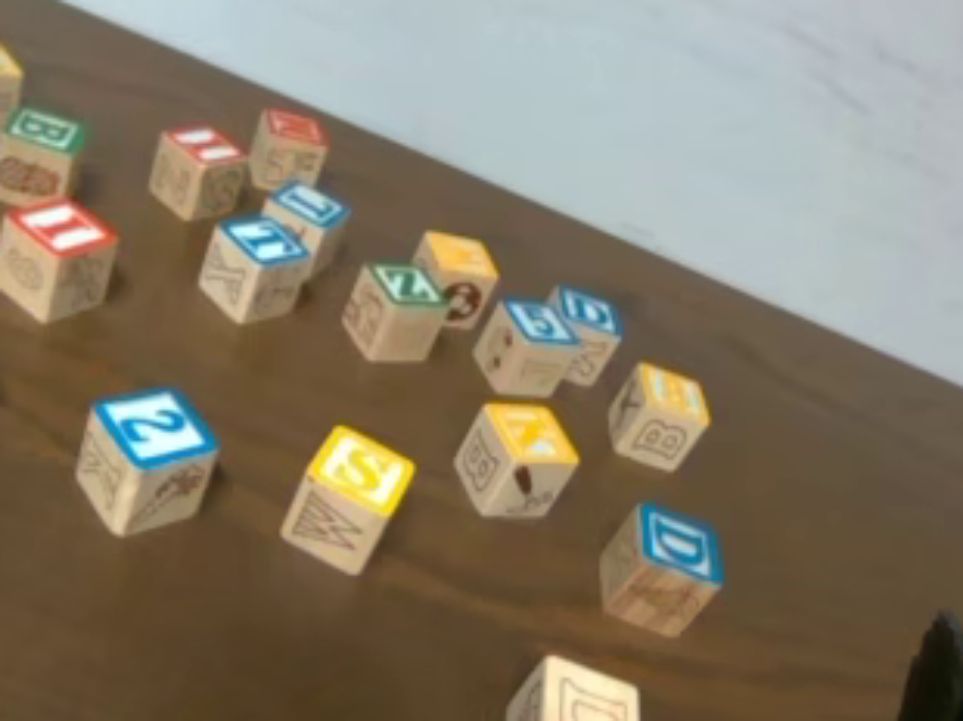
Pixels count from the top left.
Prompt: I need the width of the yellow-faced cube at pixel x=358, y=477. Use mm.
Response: 28 mm

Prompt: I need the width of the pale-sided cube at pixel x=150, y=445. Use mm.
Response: 44 mm

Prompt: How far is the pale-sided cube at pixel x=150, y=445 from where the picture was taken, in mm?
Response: 297 mm

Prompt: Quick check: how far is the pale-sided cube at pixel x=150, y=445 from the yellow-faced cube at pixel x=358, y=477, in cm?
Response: 6.6 cm

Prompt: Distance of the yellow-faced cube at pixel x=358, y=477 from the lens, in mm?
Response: 319 mm

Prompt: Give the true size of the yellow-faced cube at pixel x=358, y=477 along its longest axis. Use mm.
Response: 41 mm

